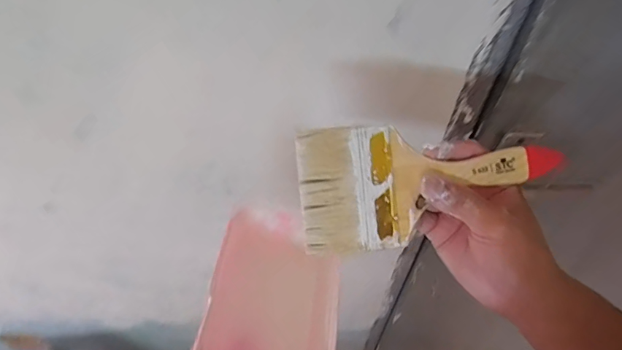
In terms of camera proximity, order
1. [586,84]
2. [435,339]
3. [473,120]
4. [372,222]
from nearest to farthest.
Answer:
[372,222] < [473,120] < [586,84] < [435,339]

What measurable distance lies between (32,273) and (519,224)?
0.843m

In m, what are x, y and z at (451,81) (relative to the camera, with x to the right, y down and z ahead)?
(0.157, -0.105, 0.502)

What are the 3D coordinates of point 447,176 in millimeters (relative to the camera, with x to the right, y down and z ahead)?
(102, 1, 336)

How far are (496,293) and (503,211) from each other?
68mm

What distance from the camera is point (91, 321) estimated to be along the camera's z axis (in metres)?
1.028

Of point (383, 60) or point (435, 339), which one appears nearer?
point (383, 60)

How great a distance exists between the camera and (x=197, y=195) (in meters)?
0.646

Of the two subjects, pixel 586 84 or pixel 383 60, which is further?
pixel 586 84

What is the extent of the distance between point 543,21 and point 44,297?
0.966 metres

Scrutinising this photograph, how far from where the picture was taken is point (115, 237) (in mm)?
743

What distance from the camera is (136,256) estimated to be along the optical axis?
796mm

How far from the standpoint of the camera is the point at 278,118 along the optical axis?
554 mm

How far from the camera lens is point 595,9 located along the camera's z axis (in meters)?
0.620

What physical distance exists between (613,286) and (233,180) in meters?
1.137

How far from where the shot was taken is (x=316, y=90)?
0.520 meters

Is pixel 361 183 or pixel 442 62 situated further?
pixel 442 62

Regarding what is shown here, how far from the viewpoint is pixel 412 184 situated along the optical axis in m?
0.334

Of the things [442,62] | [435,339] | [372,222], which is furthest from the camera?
[435,339]

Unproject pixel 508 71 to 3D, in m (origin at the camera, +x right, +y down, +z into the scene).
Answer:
(0.215, -0.113, 0.490)

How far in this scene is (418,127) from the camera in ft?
1.841

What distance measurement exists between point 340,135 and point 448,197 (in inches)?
3.51
